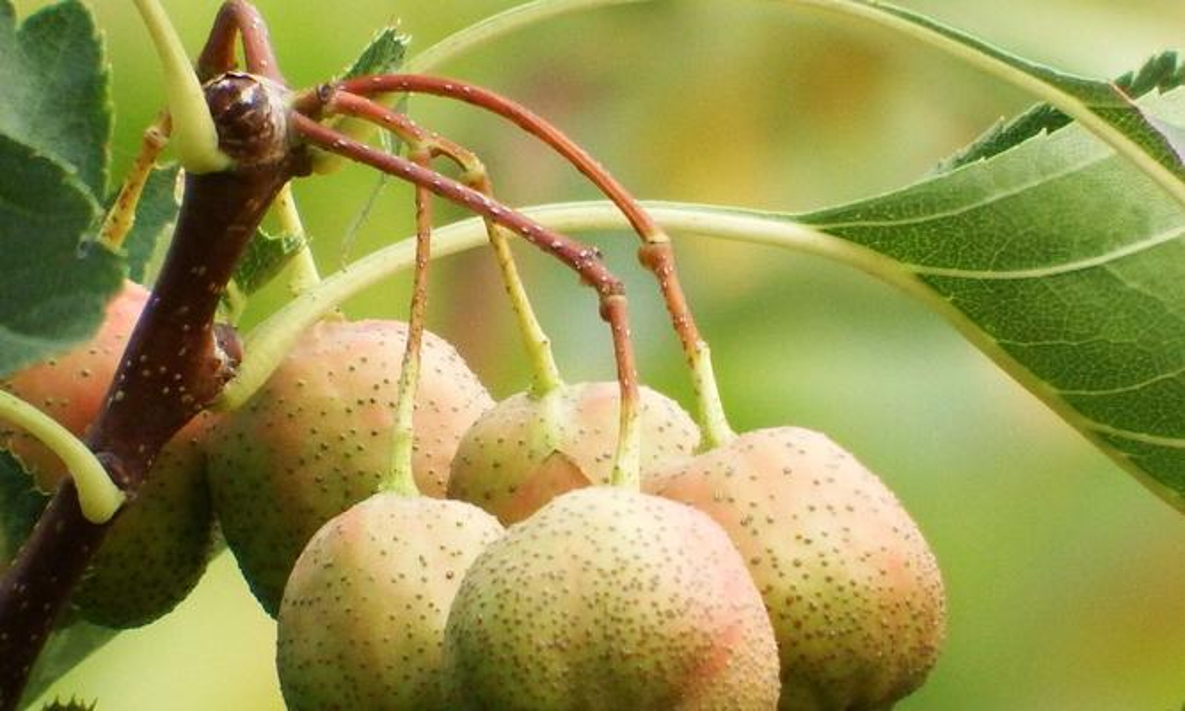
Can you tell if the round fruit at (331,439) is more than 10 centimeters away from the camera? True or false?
True

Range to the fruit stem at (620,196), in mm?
Approximately 157 millimeters

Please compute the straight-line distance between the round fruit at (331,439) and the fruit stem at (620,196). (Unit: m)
Approximately 0.018 meters

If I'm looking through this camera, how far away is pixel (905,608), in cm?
Approximately 15.4 centimeters

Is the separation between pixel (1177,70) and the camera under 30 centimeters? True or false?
True

